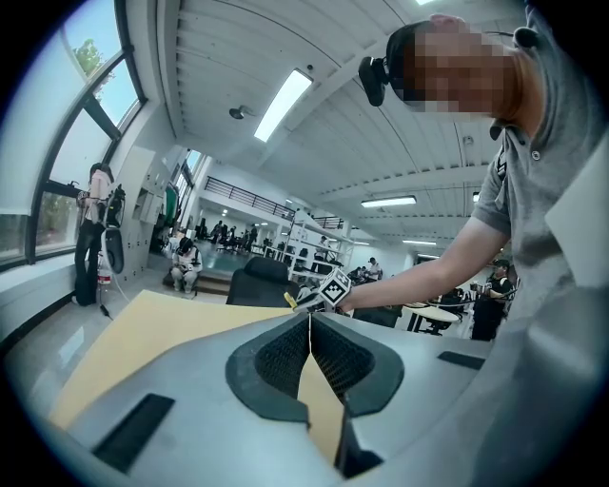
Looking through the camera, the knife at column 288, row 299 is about 46 cm away.
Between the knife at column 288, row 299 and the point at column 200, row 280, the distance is 272 cm.
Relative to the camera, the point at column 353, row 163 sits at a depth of 234 cm.
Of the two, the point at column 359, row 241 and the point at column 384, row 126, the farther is the point at column 359, row 241.
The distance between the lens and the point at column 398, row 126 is 132 cm.
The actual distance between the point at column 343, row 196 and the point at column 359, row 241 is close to 203 cm.
